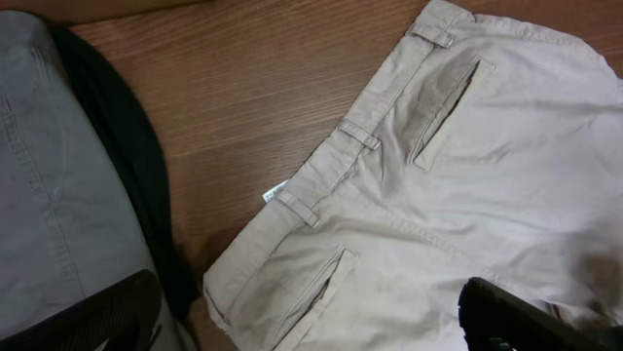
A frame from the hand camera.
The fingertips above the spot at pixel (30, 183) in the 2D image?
Nope.
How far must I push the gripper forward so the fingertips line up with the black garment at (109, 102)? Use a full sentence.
The black garment at (109, 102) lies ahead of the gripper tips, along the gripper axis, by 9.5 in.
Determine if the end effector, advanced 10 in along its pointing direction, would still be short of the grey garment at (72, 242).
nope
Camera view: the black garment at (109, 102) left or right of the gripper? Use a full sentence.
The lateral correction needed for the black garment at (109, 102) is to the left.
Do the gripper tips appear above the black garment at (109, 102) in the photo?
Nope.
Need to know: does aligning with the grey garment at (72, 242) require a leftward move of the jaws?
yep
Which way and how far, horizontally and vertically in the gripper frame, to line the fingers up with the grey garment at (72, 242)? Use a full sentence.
The alignment correction needed for the grey garment at (72, 242) in gripper coordinates is 8.8 in left and 4.4 in down.
